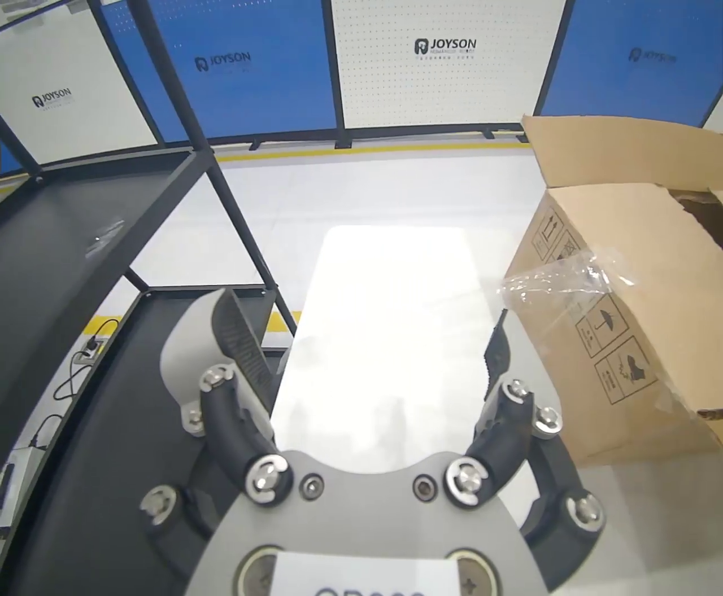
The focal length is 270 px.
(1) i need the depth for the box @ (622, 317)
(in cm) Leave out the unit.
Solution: 18.0
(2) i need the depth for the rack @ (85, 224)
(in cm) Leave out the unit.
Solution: 32.2
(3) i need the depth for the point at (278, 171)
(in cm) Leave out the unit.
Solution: 191.1
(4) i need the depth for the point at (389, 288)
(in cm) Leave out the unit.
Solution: 41.0
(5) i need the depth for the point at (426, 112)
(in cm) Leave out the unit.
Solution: 193.5
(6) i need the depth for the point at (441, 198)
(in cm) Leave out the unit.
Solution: 160.0
